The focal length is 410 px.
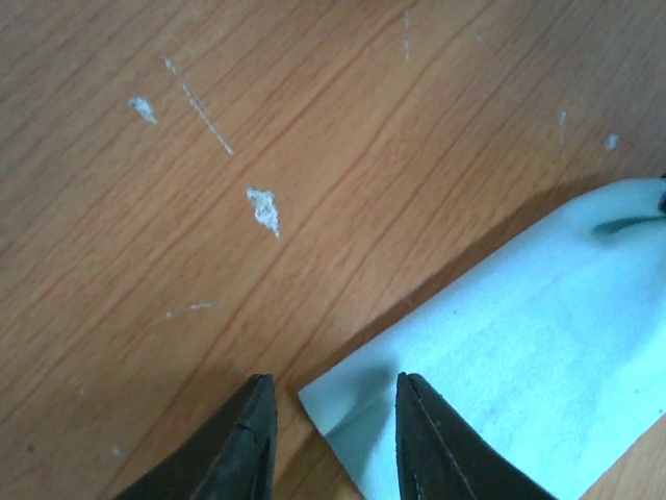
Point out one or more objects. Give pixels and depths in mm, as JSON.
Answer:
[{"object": "cloth", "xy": [520, 354], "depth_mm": 111}]

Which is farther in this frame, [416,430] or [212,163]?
[212,163]

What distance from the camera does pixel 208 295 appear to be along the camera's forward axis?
0.321 ft

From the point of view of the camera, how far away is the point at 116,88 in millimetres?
99

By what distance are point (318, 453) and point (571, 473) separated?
0.232 feet

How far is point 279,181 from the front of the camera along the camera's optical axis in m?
0.104

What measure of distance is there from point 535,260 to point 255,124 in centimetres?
8.5

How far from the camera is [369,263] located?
0.107 meters

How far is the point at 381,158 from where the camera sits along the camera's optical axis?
0.362ft

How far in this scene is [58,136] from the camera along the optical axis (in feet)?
0.312

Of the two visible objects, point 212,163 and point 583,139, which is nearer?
point 212,163

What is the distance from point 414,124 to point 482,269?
0.145ft

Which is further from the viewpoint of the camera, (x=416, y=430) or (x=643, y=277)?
(x=643, y=277)

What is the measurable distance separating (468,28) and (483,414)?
4.33 inches

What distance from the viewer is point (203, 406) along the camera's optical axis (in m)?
0.095

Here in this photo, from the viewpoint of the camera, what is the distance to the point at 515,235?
0.381ft

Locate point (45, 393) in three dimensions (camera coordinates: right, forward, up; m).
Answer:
(-0.063, 0.089, -0.031)

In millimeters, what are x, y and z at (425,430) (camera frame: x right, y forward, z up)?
(17, 72, -32)
